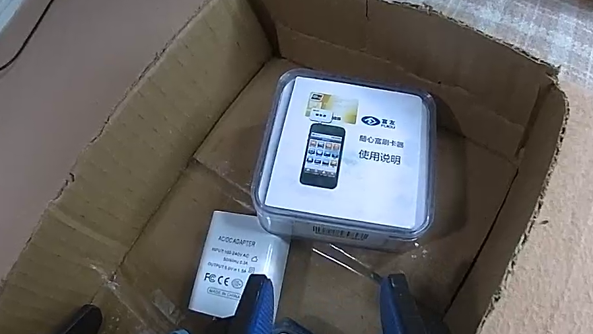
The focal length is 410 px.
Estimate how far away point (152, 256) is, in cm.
20.3
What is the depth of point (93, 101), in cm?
26.7
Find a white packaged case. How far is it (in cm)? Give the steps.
Pixel: (347, 150)
Edges: (261, 147), (433, 175)
Size in pixels = sqrt((433 - 261)^2 + (175 - 147)^2) = 174 px
Real size: about 6.9 cm
Depth = focal length * real size / size in pixels = 410 * 6.9 / 174 = 16.3 cm
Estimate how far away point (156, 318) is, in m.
0.187
